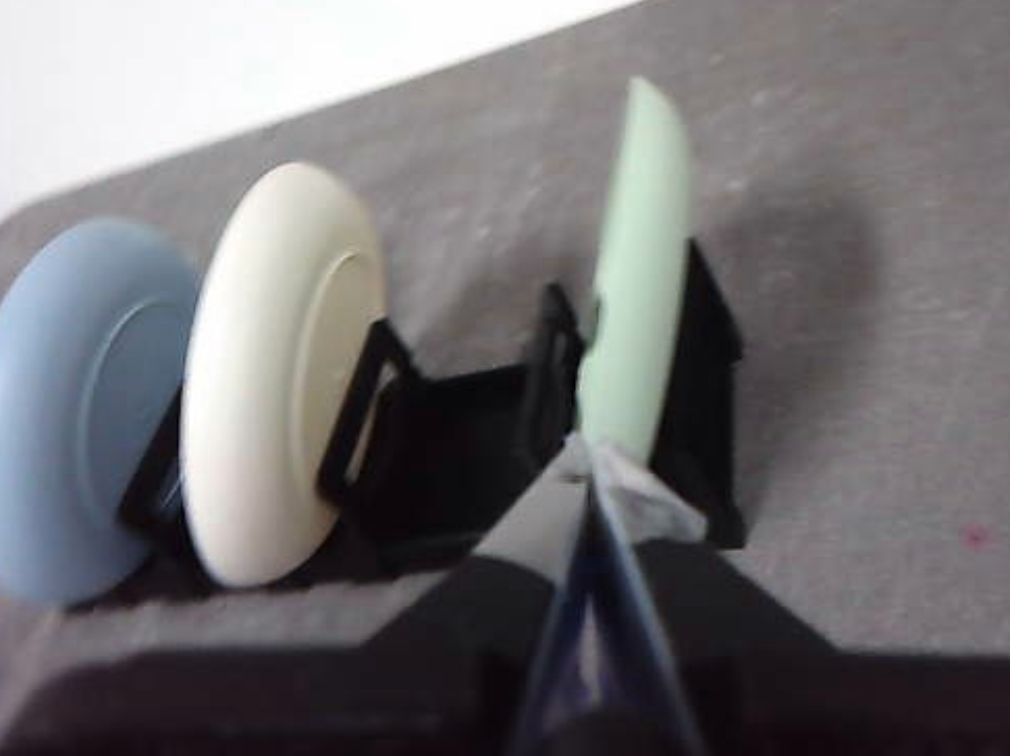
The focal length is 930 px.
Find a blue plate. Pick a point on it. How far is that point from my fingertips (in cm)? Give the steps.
Where the fingertips would meet: at (591, 468), depth ≈ 13.4 cm
Blue plate: at (80, 368), depth ≈ 42.2 cm
Ahead = object depth - fingertip depth = 42.2 - 13.4 = 28.8 cm
Right of the fingertips ≈ -23.0 cm
Down from the fingertips ≈ 1.0 cm
Straight-line distance = √(ahead² + right² + down²) = √(28.8² + (-23.0)² + 1.0²) = 36.9 cm
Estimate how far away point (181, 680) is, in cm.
5.5
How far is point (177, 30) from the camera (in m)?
0.855
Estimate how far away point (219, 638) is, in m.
0.480
